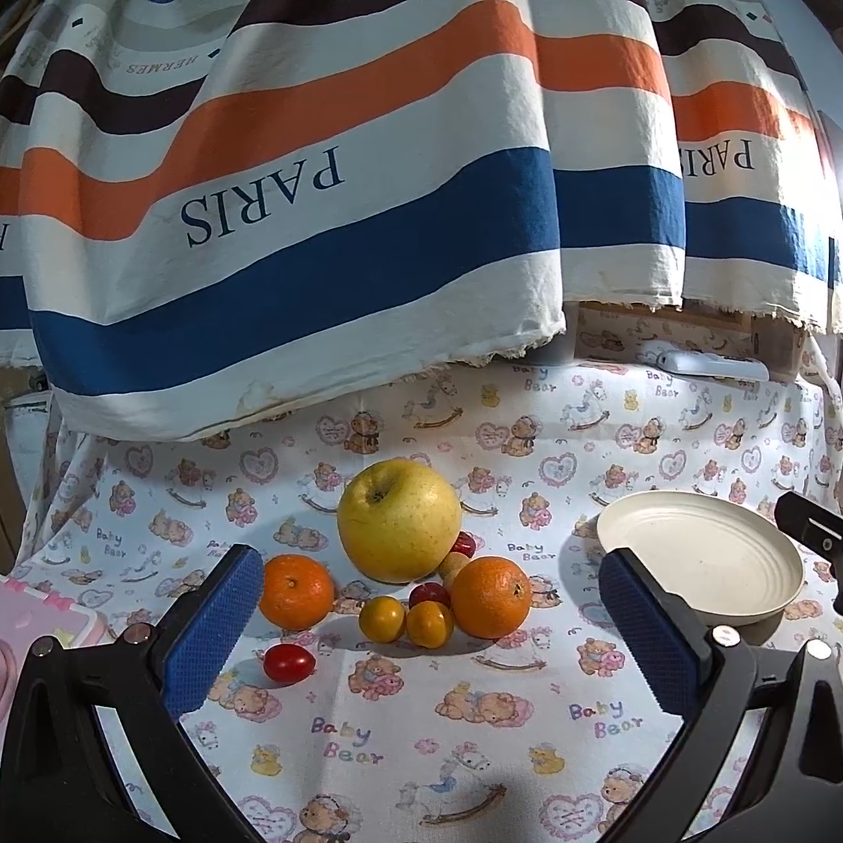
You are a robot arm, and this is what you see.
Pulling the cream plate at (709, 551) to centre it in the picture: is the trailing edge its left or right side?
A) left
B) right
B)
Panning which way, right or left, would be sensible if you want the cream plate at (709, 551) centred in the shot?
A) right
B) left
A)
